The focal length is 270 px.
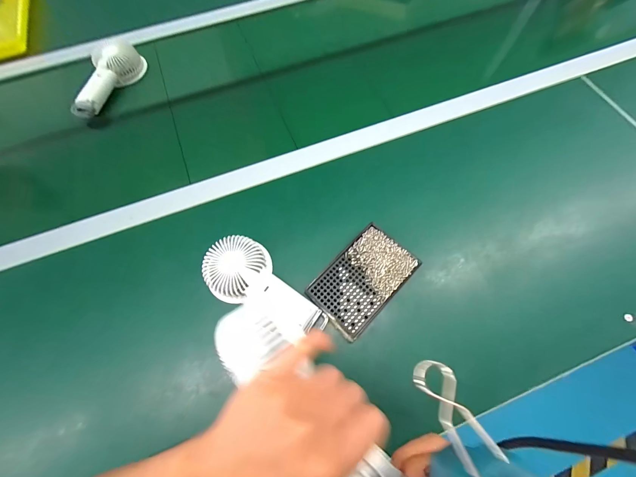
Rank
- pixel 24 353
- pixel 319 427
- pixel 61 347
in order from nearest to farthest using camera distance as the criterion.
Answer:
pixel 319 427
pixel 24 353
pixel 61 347

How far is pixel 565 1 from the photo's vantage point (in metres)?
1.422

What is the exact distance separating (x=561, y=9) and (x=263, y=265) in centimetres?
217.0

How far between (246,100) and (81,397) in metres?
0.791

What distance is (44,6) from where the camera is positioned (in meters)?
0.707

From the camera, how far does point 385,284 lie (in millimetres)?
350

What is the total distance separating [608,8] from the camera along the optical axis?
1.357 metres

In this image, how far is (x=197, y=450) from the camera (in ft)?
0.616

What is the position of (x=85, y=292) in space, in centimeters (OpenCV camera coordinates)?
(-43.9, 10.3, 50.8)

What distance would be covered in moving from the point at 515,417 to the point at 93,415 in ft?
4.157

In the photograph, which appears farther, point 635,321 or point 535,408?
point 535,408

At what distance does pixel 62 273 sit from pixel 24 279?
0.129 ft

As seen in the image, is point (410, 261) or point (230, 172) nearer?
point (410, 261)

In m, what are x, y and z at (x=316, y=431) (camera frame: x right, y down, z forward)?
(-0.001, 0.117, 0.162)

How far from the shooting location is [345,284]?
0.357 m

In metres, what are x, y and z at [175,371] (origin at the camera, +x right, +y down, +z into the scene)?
(-0.416, 0.388, 0.783)

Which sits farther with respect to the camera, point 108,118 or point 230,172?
point 108,118

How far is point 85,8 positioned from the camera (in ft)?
2.417

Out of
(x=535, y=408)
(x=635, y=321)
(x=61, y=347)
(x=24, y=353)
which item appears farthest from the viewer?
(x=535, y=408)

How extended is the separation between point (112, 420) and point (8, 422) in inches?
8.61

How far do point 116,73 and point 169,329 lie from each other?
574 mm

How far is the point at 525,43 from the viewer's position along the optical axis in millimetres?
1621

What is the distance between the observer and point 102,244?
1.290ft
